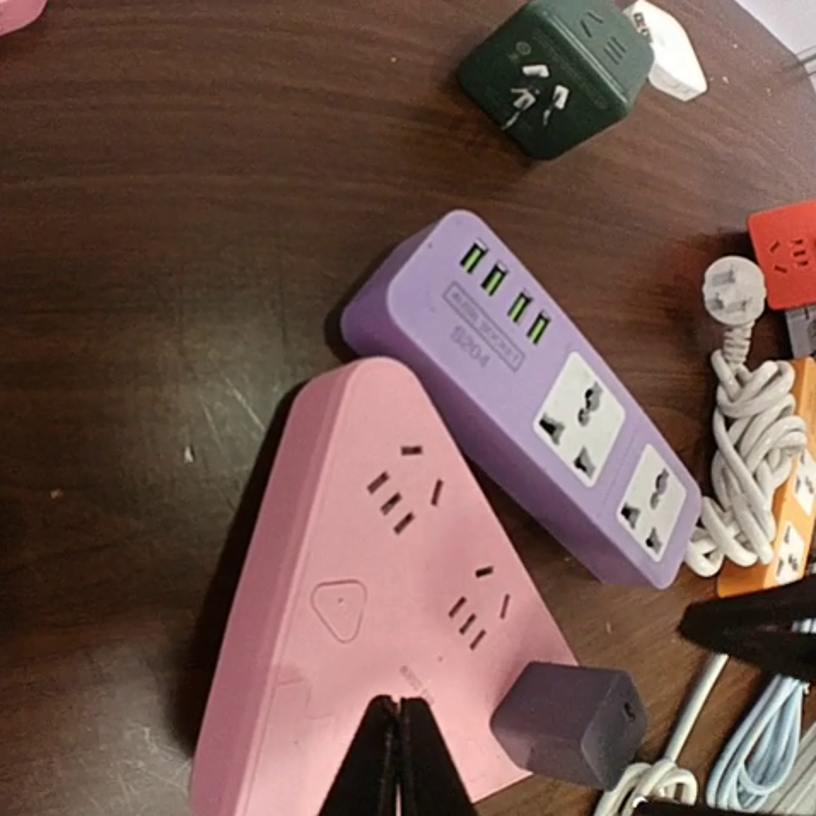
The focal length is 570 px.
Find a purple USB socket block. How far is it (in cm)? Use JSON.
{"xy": [528, 398], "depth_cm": 17.2}
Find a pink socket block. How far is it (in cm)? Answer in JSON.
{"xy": [384, 584], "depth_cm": 13.7}
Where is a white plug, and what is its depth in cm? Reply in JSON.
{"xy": [676, 74], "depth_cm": 28.1}
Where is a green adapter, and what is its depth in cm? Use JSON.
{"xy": [559, 74], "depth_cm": 18.1}
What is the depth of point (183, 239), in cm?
15.6
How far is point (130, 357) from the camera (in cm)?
14.7
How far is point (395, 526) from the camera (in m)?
0.142
